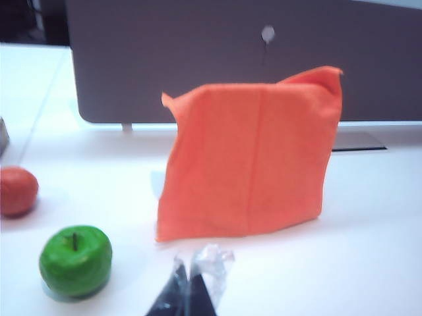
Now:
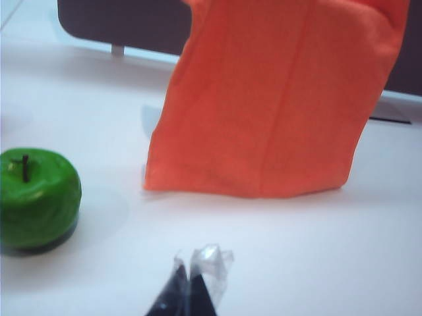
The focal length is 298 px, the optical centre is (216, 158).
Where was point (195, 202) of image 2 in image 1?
[197, 247]
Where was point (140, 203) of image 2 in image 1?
[155, 253]
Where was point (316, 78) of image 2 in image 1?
[276, 140]
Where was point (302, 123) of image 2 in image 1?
[273, 174]
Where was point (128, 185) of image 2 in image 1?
[145, 240]
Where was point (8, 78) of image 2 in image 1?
[45, 165]
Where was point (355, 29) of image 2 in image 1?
[299, 101]
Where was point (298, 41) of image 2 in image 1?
[257, 118]
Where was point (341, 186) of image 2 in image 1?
[318, 216]
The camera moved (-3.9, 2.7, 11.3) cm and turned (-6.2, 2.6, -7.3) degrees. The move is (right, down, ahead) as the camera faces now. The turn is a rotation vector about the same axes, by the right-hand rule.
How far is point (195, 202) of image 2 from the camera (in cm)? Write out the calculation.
Match in image 1: (197, 247)
Lens distortion: small
With the camera's turn undone = (197, 247) rotated by (6.2, -2.6, 7.3) degrees = (175, 209)
Parallax in x = 175 - 195 = -20 px
Pixels from centre = 175 - 216 = -41 px
Depth = (focal length * move right - pixels from centre * move ahead) / parallax = (298 * (-3.9) - (-41) * 11.3) / (-20) = (-1162.2 - (-463.3)) / (-20) = -698.9 / (-20) = 34.9 cm
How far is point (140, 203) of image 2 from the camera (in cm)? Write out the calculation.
Match in image 1: (155, 253)
Lens distortion: small
With the camera's turn undone = (155, 253) rotated by (6.2, -2.6, 7.3) degrees = (133, 210)
Parallax in x = 133 - 140 = -7 px, too small to triangulate
Depth by eye: about 33.1 cm
